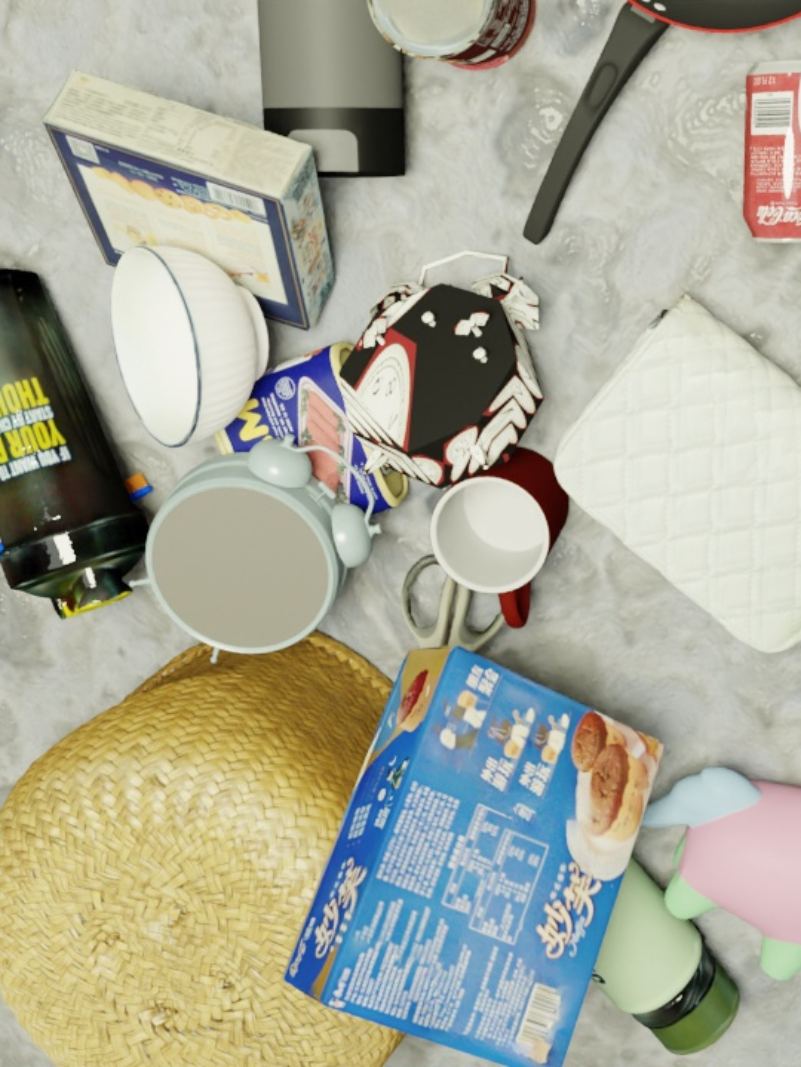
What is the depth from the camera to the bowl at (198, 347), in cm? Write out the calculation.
Edge pixels: (180, 248), (180, 447)
True span across the line of sight ≈ 11.8 cm
Span in pixels = 447 − 248 = 199 px
Focal length ≈ 1360 px
Distance = focal length × true span ÷ span in pixels = 1360 × 11.8 ÷ 199 = 80.6 cm
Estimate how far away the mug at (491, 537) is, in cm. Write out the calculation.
Edge pixels: (527, 448), (472, 590)
True span across the line of sight ≈ 9.5 cm
Span in pixels = √((527 − 472)² + (590 − 448)²) = 152 px
Distance = focal length × true span ÷ span in pixels = 1360 × 9.5 ÷ 152 = 85.0 cm
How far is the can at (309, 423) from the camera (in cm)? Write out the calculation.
Edge pixels: (304, 355), (370, 516)
True span across the line of sight ≈ 11.2 cm
Span in pixels = √((370 − 304)² + (516 − 355)²) = 174 px
Distance = focal length × true span ÷ span in pixels = 1360 × 11.2 ÷ 174 = 87.5 cm
